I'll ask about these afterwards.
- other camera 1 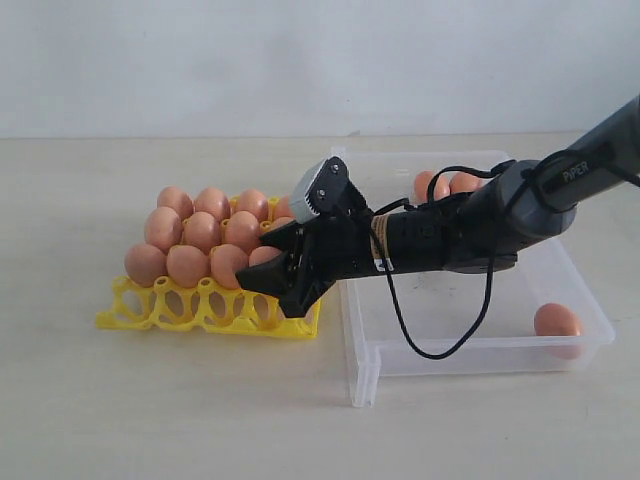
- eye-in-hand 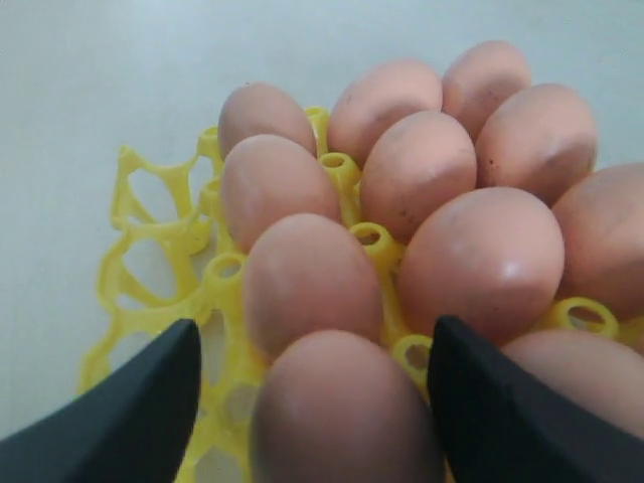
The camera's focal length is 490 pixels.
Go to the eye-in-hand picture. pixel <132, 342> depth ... 193 millimetres
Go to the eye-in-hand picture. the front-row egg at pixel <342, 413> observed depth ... 95 millimetres
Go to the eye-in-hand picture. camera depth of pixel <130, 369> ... 91 millimetres
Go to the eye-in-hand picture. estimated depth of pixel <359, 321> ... 129 millimetres
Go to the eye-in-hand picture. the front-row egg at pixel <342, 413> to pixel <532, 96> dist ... 140 millimetres
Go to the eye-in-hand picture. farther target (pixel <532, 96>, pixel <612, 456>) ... Pixel <532, 96>
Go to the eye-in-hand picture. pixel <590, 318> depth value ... 140 millimetres
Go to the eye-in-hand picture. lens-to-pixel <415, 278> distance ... 142 millimetres
